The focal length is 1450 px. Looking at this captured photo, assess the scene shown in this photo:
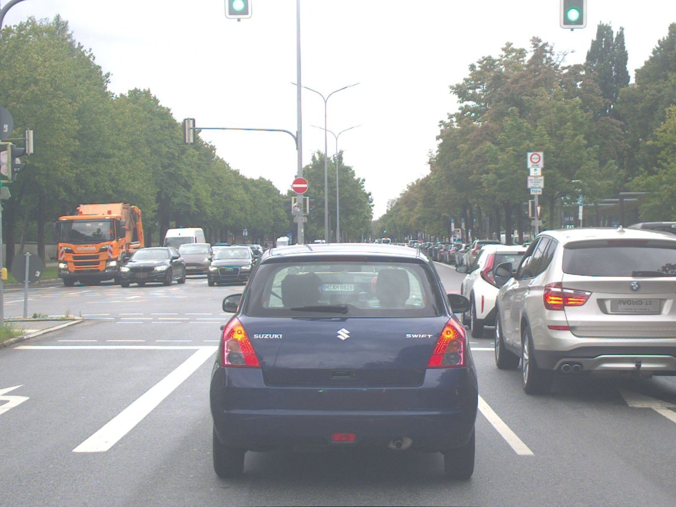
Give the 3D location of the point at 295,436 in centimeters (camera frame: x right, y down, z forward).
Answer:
(-25, 106, 844)

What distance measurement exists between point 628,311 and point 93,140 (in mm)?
54440

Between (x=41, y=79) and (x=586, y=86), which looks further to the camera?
(x=586, y=86)

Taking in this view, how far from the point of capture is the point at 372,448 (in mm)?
8476

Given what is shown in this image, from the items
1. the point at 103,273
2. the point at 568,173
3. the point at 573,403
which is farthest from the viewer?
the point at 568,173

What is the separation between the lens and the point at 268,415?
27.8 feet

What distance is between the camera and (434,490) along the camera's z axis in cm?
890

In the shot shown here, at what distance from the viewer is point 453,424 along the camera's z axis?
8.53 metres

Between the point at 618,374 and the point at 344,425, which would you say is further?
the point at 618,374

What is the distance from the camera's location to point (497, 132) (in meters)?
73.5

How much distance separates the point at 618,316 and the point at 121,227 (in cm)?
4739

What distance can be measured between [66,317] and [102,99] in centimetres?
4685

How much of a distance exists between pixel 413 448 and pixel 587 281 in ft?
17.5

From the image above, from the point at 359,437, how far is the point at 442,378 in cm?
61

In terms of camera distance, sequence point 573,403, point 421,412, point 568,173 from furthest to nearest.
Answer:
1. point 568,173
2. point 573,403
3. point 421,412

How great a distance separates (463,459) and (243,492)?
1352 mm

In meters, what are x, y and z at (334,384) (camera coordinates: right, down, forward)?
(-0.02, 0.77, 8.52)

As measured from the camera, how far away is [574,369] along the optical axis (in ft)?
43.9

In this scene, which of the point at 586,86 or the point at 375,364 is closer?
the point at 375,364

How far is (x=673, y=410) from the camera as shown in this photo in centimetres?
1332

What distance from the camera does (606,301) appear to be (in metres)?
13.4

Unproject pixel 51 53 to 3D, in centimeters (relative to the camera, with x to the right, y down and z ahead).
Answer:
(-1424, -988, 7195)

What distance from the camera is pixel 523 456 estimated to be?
10175 mm
